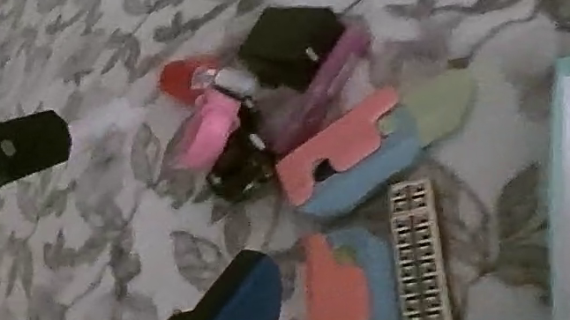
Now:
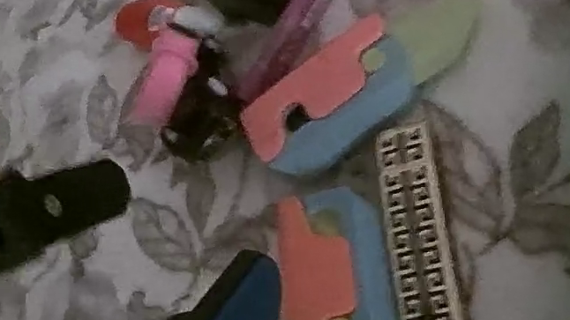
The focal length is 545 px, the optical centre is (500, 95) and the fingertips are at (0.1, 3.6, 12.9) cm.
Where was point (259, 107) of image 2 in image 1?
[292, 160]
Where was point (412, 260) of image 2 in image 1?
[415, 286]
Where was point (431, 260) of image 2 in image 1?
[430, 286]
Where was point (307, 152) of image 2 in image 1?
[331, 199]
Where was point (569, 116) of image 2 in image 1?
[545, 175]
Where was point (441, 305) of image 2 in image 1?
out of view
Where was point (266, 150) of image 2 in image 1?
[297, 196]
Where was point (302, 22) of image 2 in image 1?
[327, 90]
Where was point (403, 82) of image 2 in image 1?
[412, 144]
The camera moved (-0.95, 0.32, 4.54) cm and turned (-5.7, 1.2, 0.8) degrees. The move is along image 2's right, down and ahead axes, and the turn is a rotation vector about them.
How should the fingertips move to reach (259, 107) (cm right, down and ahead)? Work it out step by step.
Same point in image 1: (292, 160)
Lens distortion: too large to triangulate
Estimated depth ≈ 19.7 cm
Right of the camera ≈ -9.3 cm
Down from the camera ≈ 0.4 cm
Offset = (right, down, depth) - fingertips = (-9.3, 0.4, 19.7) - (0.1, 3.6, 12.9) = (-9.4, -3.2, 6.8) cm
Between the fingers? no
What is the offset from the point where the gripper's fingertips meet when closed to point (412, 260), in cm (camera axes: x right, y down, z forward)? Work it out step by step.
Same point in image 1: (415, 286)
Lens distortion: too large to triangulate
Estimated depth ≈ 16.7 cm
Right of the camera ≈ -2.8 cm
Down from the camera ≈ 5.3 cm
Offset = (right, down, depth) - fingertips = (-2.8, 5.3, 16.7) - (0.1, 3.6, 12.9) = (-2.9, 1.7, 3.8) cm
Between the fingers? no
